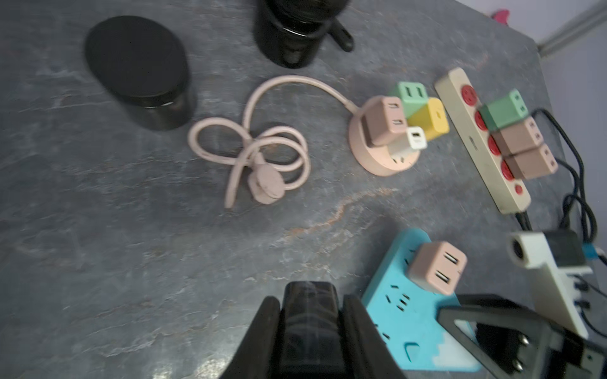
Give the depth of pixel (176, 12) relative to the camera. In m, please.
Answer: 0.248 m.
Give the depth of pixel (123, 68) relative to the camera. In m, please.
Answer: 0.164 m.
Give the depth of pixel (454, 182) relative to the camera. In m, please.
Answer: 0.348 m.
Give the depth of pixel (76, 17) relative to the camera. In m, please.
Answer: 0.212 m.
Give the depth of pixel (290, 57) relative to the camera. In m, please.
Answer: 0.265 m.
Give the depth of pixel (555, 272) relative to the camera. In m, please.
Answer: 0.190 m.
